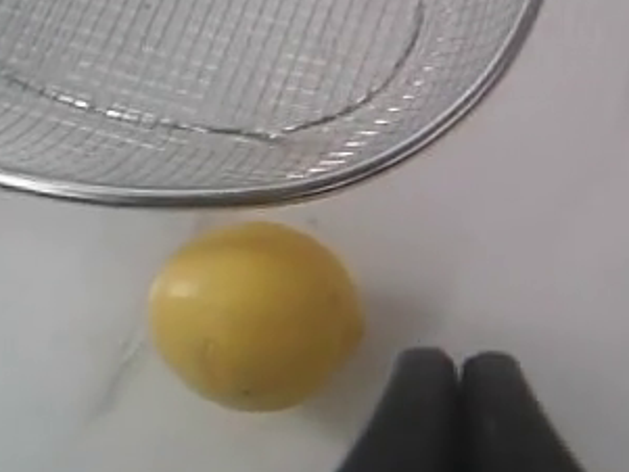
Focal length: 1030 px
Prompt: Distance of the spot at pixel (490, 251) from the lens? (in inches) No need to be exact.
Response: I'd estimate 14in.

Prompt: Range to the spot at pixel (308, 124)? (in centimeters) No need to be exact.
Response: Roughly 37cm.

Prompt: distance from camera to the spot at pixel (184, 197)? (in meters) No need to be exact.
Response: Roughly 0.31m from the viewpoint.

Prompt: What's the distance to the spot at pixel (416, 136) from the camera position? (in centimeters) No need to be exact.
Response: Its depth is about 30cm.

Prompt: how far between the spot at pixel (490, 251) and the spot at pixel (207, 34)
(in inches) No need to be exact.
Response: It comes to 5in.

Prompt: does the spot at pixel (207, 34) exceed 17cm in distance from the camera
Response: yes

